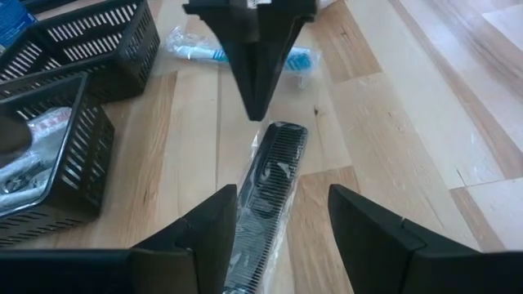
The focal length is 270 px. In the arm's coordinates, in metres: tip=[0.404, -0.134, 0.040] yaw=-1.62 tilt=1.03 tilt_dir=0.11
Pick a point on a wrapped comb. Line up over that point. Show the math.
Wrapped comb: at (269, 196)
Going straight down, the gripper lands at: (305, 238)
Gap right in the picture ≈ -0.019 m
Gap up in the picture ≈ 0.028 m
Picture right, in the arm's axes = (cos(yaw), sin(yaw)) = (cos(-1.62), sin(-1.62)) = (-0.049, -0.999)
Picture up, in the arm's axes = (-sin(yaw), cos(yaw)) = (0.999, -0.049)
Move = gap right × picture right + gap up × picture up = -0.019 × (-0.049, -0.999) + 0.028 × (0.999, -0.049) = (0.029, 0.018) m
Target = tip + move = (0.404, -0.134) + (0.029, 0.018) = (0.433, -0.116) m
Distance to move = √(0.029² + 0.018²) = 0.034 m
Lined up to begin with (within 0.02 m)? 0.034 ≥ 0.02, so no
